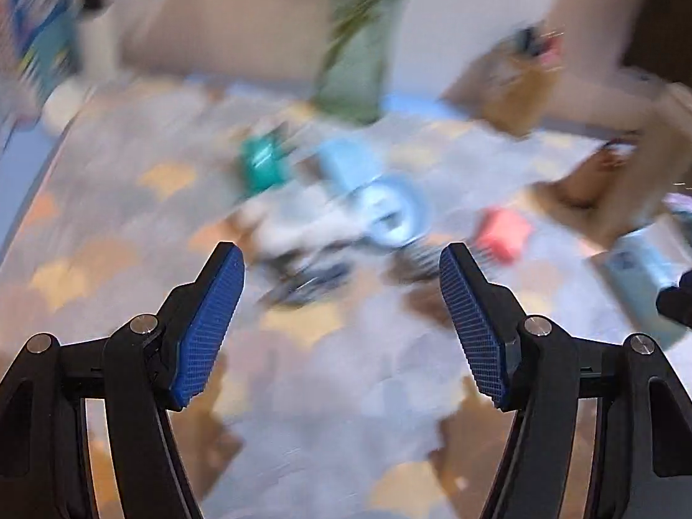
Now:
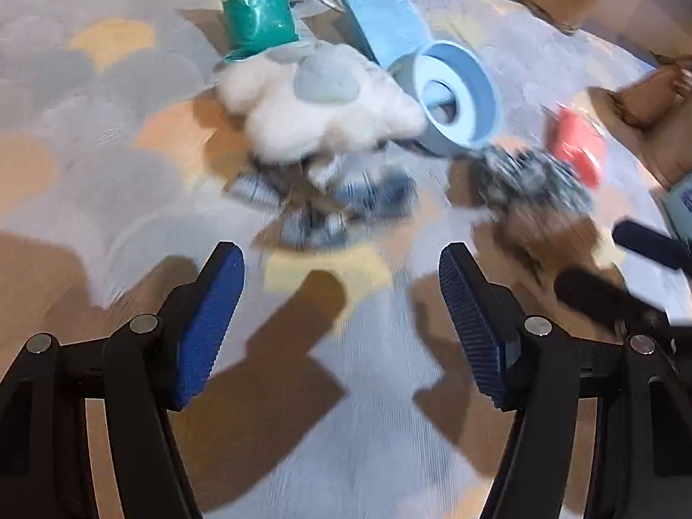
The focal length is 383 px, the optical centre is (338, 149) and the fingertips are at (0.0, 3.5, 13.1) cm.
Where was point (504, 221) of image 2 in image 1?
[425, 292]
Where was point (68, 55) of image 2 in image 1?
[138, 188]
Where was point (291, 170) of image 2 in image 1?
[280, 262]
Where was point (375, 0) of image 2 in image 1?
[341, 149]
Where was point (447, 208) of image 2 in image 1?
[384, 285]
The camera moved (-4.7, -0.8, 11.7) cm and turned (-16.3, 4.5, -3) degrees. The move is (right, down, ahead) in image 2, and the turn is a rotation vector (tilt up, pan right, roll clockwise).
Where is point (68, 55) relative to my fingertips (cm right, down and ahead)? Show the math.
Match in image 1: (138, 188)
Lens distortion: too large to triangulate
Depth by eye ≈ 17.8 cm
Right of the camera ≈ -15.8 cm
Down from the camera ≈ -5.5 cm
Offset = (right, down, depth) − fingertips = (-15.8, -5.5, 17.8) − (0.0, 3.5, 13.1) = (-15.8, -9.0, 4.7) cm
Would the fingertips close on that exact spot? no
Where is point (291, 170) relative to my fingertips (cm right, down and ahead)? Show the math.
Match in image 1: (280, 262)
Lens distortion: too large to triangulate
Depth by eye ≈ 16.4 cm
Right of the camera = (x − centre x) × depth ÷ focal length = (291 − 338) × 16.4 ÷ 383 = -2.0 cm
Down from the camera = (y − centre y) × depth ÷ focal length = (170 − 149) × 16.4 ÷ 383 = 0.9 cm
Offset = (right, down, depth) − fingertips = (-2.0, 0.9, 16.4) − (0.0, 3.5, 13.1) = (-2.0, -2.6, 3.3) cm
Would the fingertips close on that exact spot? no
